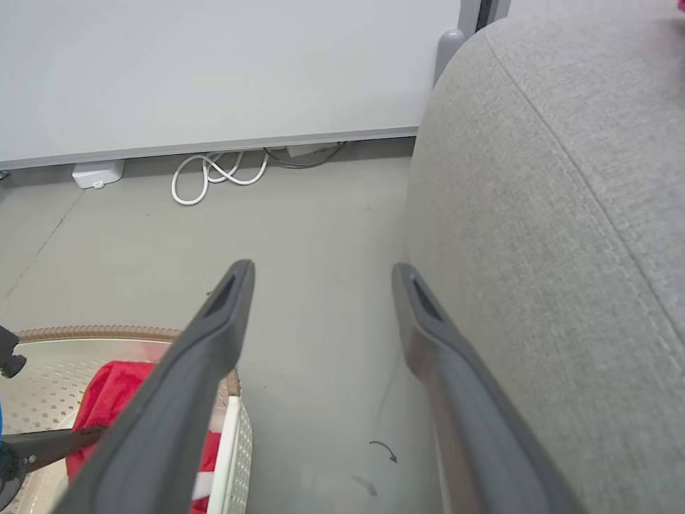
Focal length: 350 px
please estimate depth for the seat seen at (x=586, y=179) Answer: About 154 mm.
